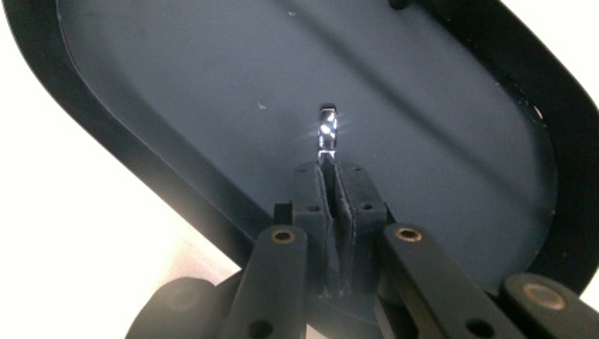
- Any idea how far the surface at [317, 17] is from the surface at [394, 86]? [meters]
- Looks like 0.052 meters.
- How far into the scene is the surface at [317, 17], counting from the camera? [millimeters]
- Roughly 151 millimeters from the viewpoint.
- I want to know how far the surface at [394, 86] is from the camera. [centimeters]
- Depth: 15.4 centimeters.
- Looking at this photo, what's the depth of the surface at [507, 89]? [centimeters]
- 15.1 centimeters, roughly.
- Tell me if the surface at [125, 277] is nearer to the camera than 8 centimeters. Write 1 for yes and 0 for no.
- 0
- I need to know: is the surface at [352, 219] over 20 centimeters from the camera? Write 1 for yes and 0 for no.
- 0
